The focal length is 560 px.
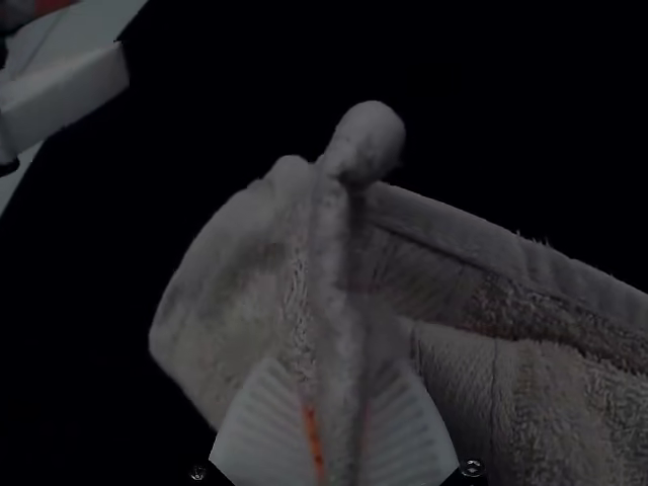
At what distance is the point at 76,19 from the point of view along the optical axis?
1.566 feet

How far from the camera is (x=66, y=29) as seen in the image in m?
0.485

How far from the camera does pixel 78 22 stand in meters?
0.470

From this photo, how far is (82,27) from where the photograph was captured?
17.88 inches

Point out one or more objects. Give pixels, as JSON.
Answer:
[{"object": "towel", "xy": [234, 294]}]
